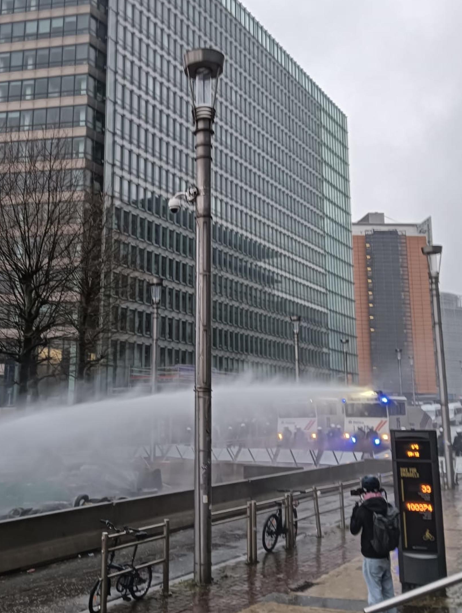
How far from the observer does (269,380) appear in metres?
80.0

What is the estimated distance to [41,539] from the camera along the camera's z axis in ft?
39.2

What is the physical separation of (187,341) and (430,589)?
68.5 meters

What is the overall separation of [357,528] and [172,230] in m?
65.9

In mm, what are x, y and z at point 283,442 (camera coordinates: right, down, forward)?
(2525, 6594, 33806)

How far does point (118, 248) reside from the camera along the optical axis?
103 ft

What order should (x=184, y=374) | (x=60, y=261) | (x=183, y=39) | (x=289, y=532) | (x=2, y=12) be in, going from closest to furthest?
1. (x=289, y=532)
2. (x=60, y=261)
3. (x=184, y=374)
4. (x=2, y=12)
5. (x=183, y=39)

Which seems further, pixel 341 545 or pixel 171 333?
pixel 171 333

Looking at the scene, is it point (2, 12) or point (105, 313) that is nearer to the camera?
point (105, 313)

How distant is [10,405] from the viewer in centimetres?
5446

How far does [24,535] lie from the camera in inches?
457

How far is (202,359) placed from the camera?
11.2 m

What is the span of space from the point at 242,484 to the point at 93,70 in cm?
5331

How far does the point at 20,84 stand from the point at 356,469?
50155 millimetres

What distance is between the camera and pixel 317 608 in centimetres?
894

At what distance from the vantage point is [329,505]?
20.6 m

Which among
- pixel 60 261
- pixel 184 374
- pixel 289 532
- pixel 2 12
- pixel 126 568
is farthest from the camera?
pixel 2 12

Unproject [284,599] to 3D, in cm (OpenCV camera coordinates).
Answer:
(70, 393, 947)

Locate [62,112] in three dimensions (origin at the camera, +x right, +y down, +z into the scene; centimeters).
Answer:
(-1540, -1775, 6117)

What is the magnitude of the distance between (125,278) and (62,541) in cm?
1931

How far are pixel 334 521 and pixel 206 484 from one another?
26.4 ft

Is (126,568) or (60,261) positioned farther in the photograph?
(60,261)

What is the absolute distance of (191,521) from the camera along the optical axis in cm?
1613
